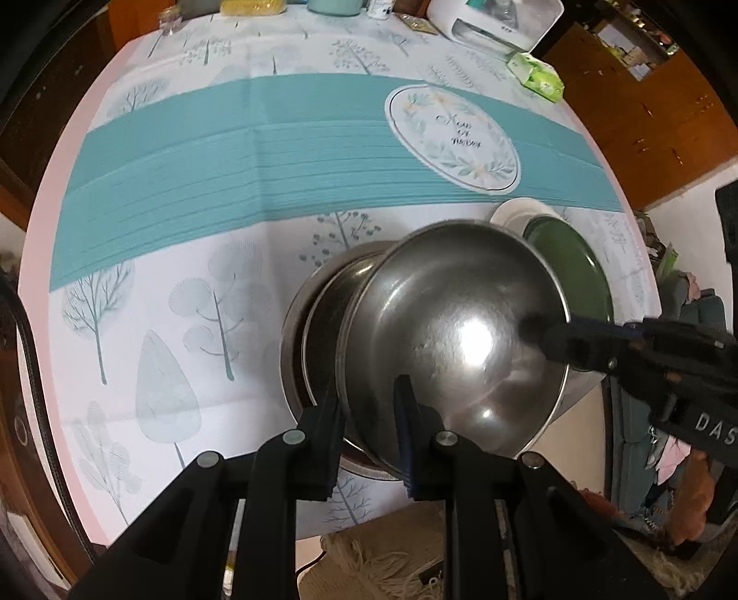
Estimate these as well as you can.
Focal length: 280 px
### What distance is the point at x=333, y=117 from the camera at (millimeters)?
254mm

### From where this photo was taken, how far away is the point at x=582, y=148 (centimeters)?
43.1cm

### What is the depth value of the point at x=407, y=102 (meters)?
0.289m

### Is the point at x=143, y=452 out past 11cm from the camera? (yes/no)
yes

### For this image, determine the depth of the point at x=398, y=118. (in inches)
10.9in

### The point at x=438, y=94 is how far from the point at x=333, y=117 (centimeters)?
18.7cm

